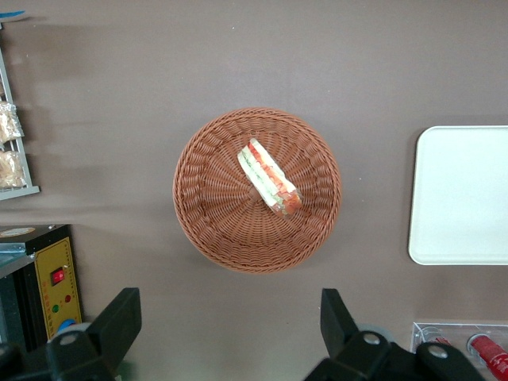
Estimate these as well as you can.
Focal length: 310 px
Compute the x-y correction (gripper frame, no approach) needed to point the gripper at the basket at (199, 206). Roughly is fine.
Move 9 centimetres left and 4 centimetres down.
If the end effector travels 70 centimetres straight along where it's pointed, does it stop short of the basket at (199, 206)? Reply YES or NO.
NO
